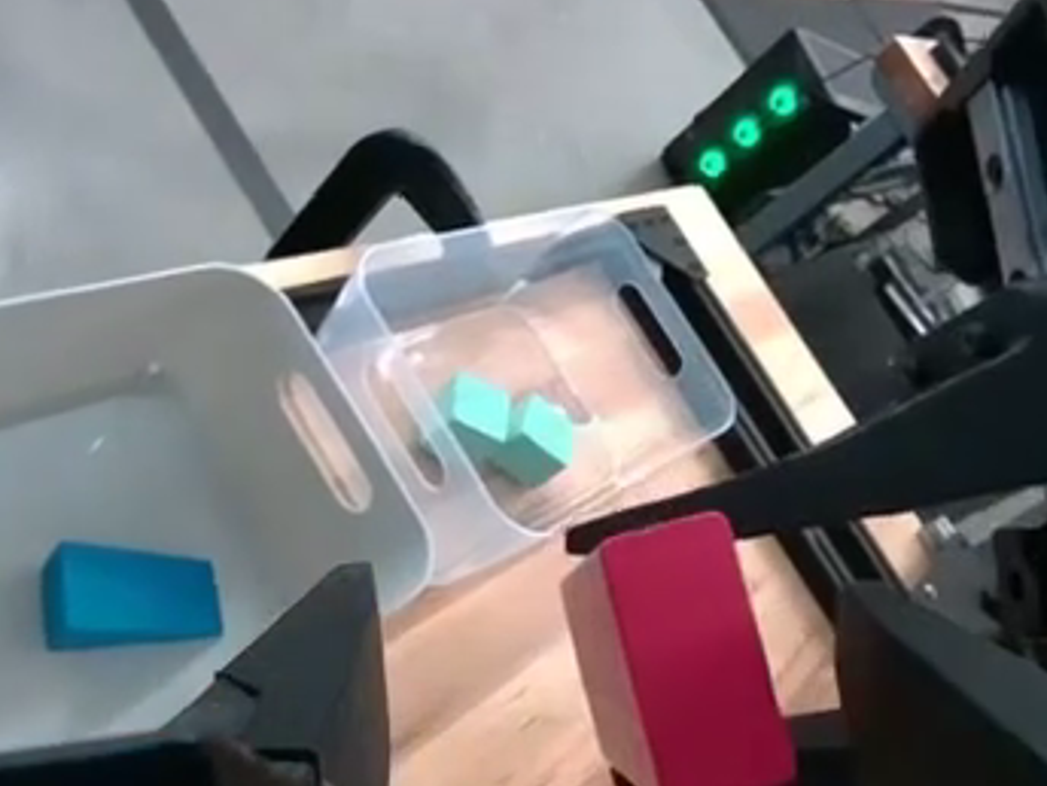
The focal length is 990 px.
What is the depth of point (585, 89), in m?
2.500
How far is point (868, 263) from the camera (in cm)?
247.2
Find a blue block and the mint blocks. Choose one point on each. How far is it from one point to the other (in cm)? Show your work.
Blue block: pixel (129, 595), depth ≈ 33.6 cm
Mint blocks: pixel (503, 428), depth ≈ 47.9 cm
Offset in the image plane ≈ 13.0 cm
Depth offset = 47.9 - 33.6 = 14.3 cm
Distance = sqrt(offset in the image plane^2 + depth offset^2) = sqrt(13.0^2 + 14.3^2) = 19.3 cm
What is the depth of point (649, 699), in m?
0.117
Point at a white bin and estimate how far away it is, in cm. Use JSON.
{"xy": [281, 403], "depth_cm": 37.4}
